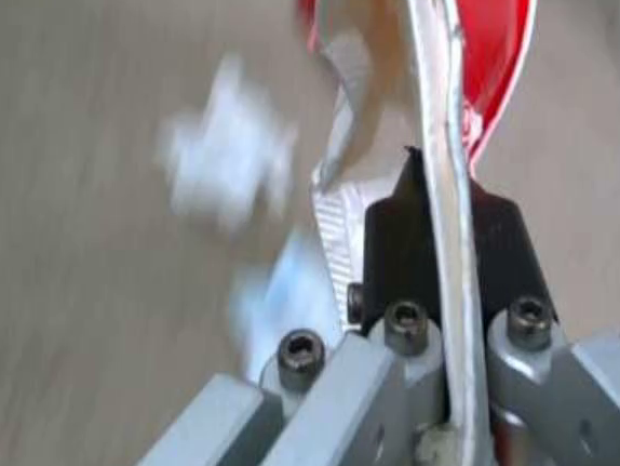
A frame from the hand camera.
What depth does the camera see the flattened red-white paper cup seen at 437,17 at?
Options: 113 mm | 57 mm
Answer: 113 mm
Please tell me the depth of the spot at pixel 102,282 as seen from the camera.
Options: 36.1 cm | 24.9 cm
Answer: 36.1 cm
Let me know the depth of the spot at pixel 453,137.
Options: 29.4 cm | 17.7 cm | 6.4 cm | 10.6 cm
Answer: 10.6 cm
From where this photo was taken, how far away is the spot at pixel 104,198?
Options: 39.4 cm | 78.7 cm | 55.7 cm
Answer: 39.4 cm
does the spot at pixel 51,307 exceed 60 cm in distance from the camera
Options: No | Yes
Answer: No
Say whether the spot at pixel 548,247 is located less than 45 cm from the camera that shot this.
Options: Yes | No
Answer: No
